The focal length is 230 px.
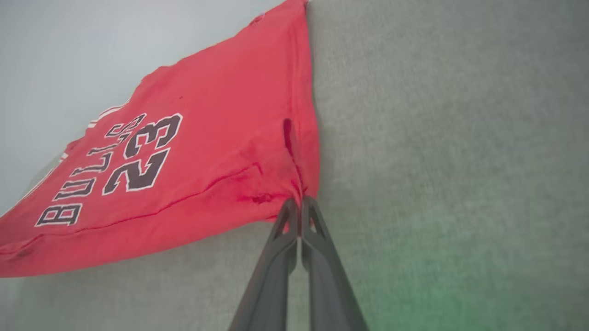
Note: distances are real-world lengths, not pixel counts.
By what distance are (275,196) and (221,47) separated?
0.217m

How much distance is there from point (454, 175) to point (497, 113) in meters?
0.041

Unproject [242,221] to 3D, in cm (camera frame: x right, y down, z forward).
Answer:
(-3.2, 3.6, 14.2)

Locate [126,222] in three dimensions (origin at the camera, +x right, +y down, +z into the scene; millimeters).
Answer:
(-135, 48, 180)

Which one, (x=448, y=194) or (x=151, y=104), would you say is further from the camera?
(x=151, y=104)

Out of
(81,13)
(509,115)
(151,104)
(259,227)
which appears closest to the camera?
(509,115)

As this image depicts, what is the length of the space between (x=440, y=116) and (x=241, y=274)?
16.0 cm

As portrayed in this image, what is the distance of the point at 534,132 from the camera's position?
0.104 metres

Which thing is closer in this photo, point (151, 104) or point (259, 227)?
point (259, 227)

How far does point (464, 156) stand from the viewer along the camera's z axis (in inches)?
4.54

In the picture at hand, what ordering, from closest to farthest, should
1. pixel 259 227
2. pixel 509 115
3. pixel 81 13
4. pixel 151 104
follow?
pixel 509 115, pixel 259 227, pixel 151 104, pixel 81 13

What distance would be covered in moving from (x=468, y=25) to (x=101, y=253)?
326 mm

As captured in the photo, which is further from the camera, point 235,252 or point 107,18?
point 107,18

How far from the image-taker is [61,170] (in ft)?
0.923

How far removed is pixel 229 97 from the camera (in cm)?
20.5

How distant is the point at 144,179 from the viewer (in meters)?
0.198

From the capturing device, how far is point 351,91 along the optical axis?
0.563 feet

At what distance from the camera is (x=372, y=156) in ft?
0.470

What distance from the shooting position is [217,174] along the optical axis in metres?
0.158

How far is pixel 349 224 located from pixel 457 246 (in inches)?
2.08

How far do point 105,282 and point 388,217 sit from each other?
0.265m

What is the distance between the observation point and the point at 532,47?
0.120 meters

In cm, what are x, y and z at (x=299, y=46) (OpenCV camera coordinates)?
(0.5, -10.4, 19.9)
